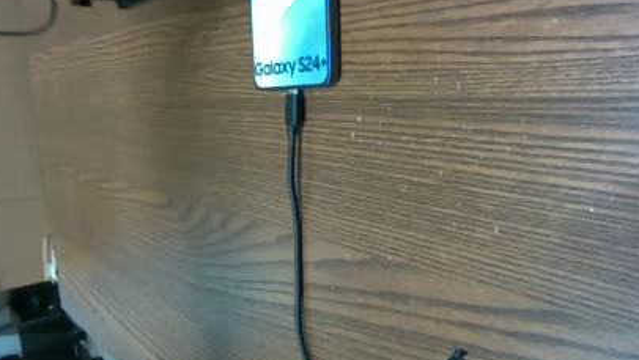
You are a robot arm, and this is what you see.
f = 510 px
Question: Verify: the spot at pixel [280, 219] has smaller depth from the camera than the spot at pixel [43, 107]. Answer yes or no.
Answer: yes

Question: Verify: the spot at pixel [576, 60] has smaller depth from the camera than the spot at pixel [33, 47]. Answer yes or no.
Answer: yes

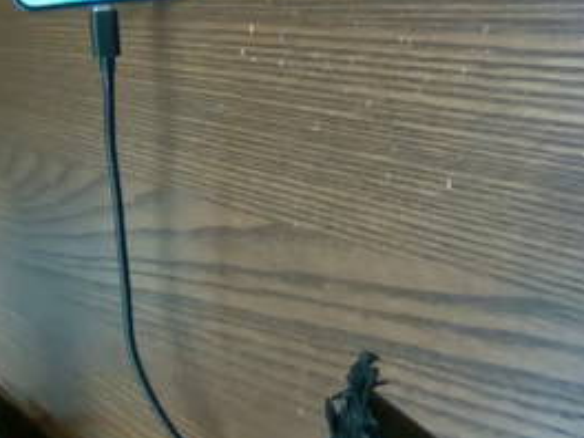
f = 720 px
Question: Verify: the spot at pixel [120, 290] has smaller depth from the camera than the spot at pixel [259, 226]. Answer yes or no.
Answer: no

Question: Verify: the spot at pixel [12, 215] has smaller depth from the camera than the spot at pixel [332, 270]. Answer yes or no.
Answer: no

